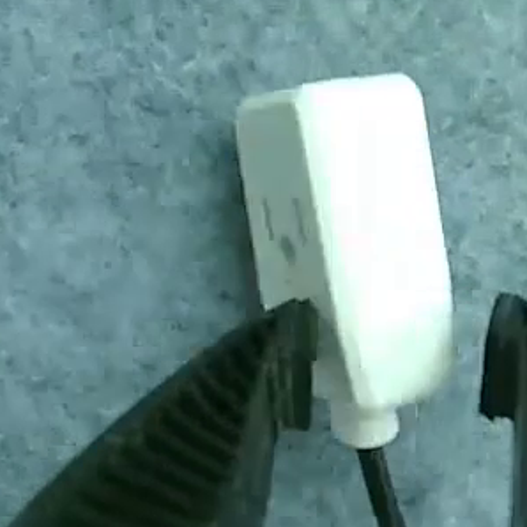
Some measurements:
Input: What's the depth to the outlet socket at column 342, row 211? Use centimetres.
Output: 11.1 centimetres.
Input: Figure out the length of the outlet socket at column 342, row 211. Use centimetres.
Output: 5.4 centimetres.
